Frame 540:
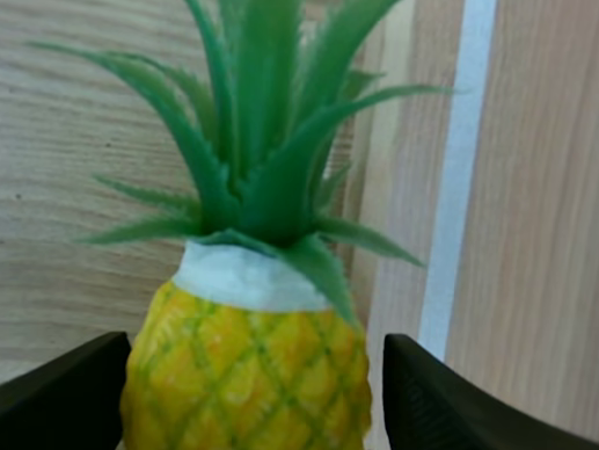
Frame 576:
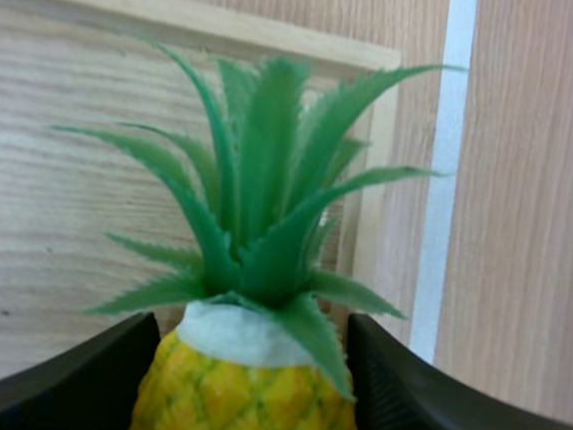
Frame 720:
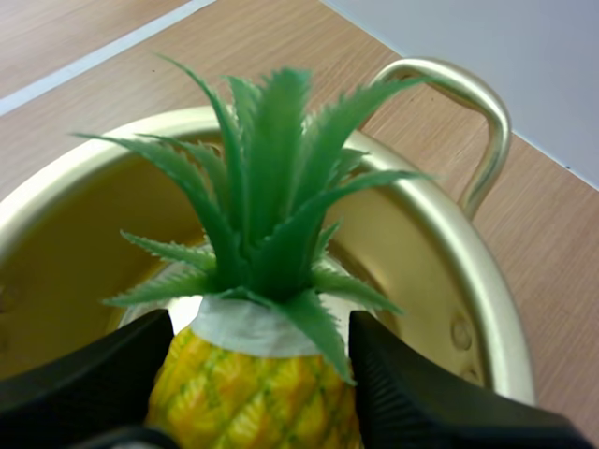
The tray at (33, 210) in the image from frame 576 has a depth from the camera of 0.12 metres.
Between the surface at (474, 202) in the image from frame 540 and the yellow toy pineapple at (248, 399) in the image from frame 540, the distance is 0.12 metres.
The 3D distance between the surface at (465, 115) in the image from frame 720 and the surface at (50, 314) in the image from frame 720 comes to 0.24 metres.
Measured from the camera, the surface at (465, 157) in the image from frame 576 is 0.16 metres away.
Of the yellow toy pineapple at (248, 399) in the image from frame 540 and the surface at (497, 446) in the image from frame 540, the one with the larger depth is the yellow toy pineapple at (248, 399) in the image from frame 540.
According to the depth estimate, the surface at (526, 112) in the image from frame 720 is 0.23 metres from the camera.
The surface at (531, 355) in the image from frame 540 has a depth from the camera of 0.17 metres.
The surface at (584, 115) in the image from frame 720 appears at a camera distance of 0.23 metres.
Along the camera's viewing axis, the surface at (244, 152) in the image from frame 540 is 0.08 metres out.
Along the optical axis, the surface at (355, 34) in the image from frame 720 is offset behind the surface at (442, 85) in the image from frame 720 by 0.14 metres.
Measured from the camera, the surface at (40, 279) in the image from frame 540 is 0.13 metres away.
